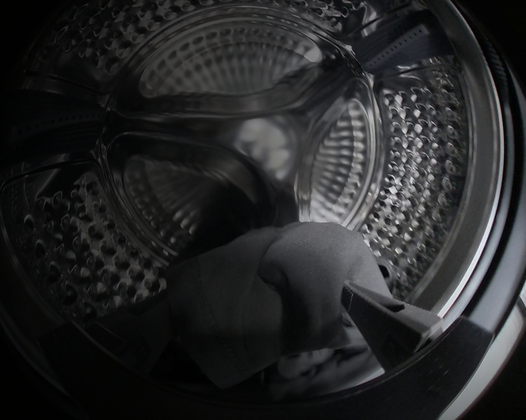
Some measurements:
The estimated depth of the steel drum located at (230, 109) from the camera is 152 mm.
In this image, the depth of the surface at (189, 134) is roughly 157 mm.
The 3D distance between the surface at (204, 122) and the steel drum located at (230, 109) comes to 36 mm.
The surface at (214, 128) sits 158 mm from the camera.
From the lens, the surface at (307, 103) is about 170 mm away.
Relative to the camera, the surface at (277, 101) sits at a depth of 160 mm.
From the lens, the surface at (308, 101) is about 171 mm away.
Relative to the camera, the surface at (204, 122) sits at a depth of 154 mm.
